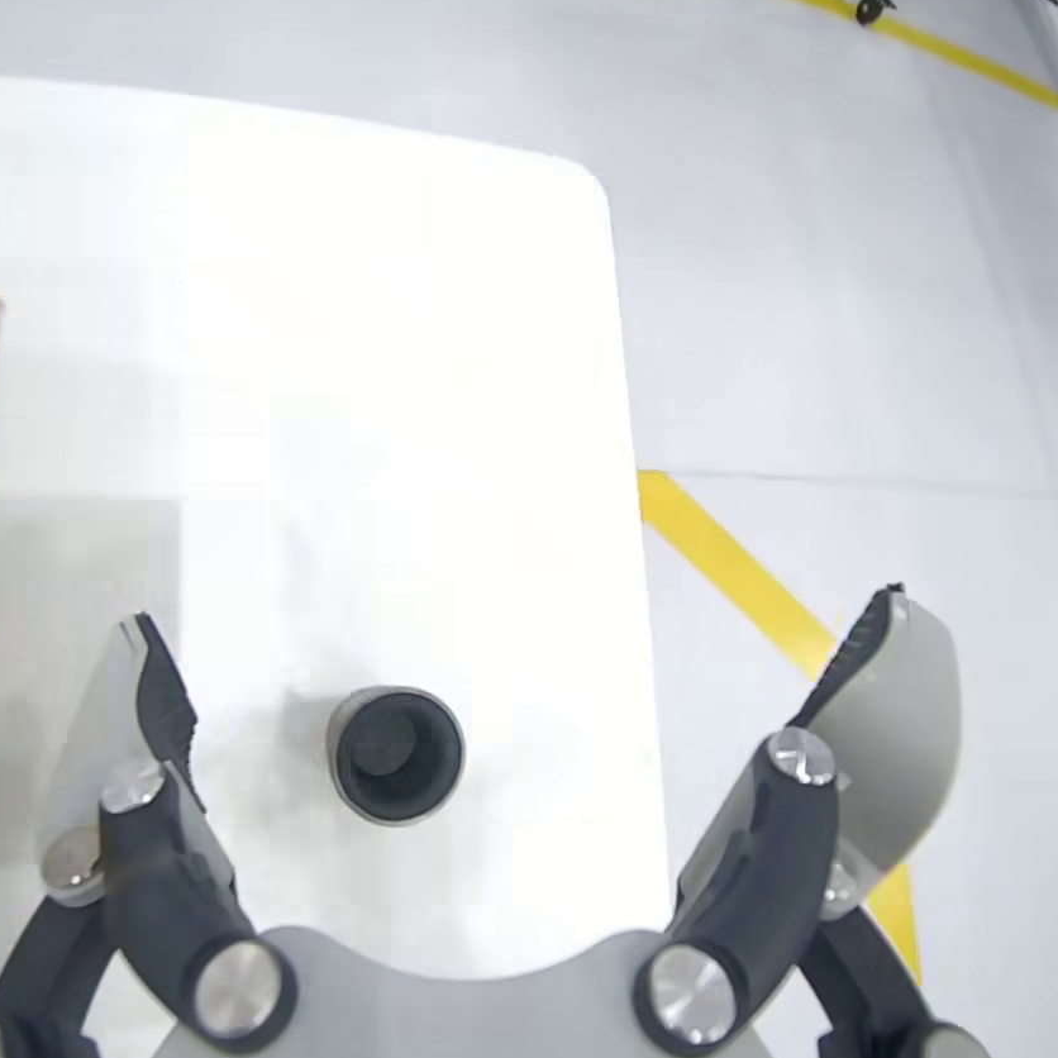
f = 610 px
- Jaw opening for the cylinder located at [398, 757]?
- Maybe 5.1cm.
